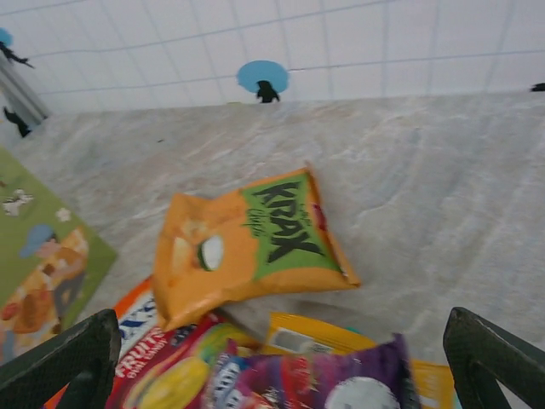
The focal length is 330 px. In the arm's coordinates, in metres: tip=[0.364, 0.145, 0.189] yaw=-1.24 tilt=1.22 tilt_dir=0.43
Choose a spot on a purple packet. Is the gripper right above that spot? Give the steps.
Purple packet: at (371, 378)
Spot straight below the gripper: (330, 405)
Error right in the picture ≈ 0.022 m
Error up in the picture ≈ 0.011 m
Picture right, in the arm's axes = (cos(yaw), sin(yaw)) = (cos(-1.24), sin(-1.24)) = (0.325, -0.946)
Picture up, in the arm's axes = (-sin(yaw), cos(yaw)) = (0.946, 0.325)
Move = error right × picture right + error up × picture up = 0.022 × (0.325, -0.946) + 0.011 × (0.946, 0.325) = (0.018, -0.017) m
Target = tip + move = (0.364, 0.145) + (0.018, -0.017) = (0.382, 0.128) m
Length of the move = √(0.018² + (-0.017)²) = 0.025 m
Lined up (within 0.02 m)? 0.025 ≥ 0.02, so no
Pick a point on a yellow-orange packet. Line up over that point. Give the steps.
Yellow-orange packet: at (258, 240)
Spot straight below the gripper: (330, 405)
Error right in the picture ≈ -0.055 m
Error up in the picture ≈ 0.137 m
Picture right, in the arm's axes = (cos(yaw), sin(yaw)) = (cos(-1.24), sin(-1.24)) = (0.325, -0.946)
Picture up, in the arm's axes = (-sin(yaw), cos(yaw)) = (0.946, 0.325)
Move = error right × picture right + error up × picture up = -0.055 × (0.325, -0.946) + 0.137 × (0.946, 0.325) = (0.112, 0.097) m
Target = tip + move = (0.364, 0.145) + (0.112, 0.097) = (0.476, 0.242) m
Length of the move = √(0.112² + 0.097²) = 0.148 m
Lined up before moving (within 0.02 m)? 0.148 ≥ 0.02, so no
